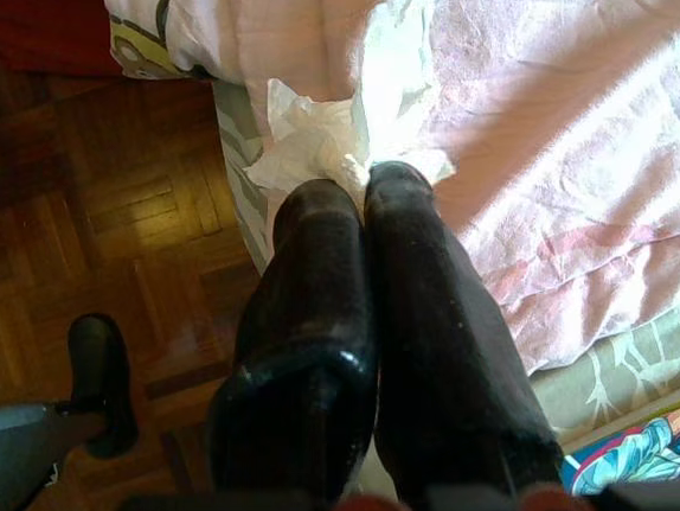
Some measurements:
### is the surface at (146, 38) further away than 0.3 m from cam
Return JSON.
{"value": false}

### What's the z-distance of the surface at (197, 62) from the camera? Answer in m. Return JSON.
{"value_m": 0.217}

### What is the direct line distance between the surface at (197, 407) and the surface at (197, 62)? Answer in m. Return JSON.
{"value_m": 0.589}

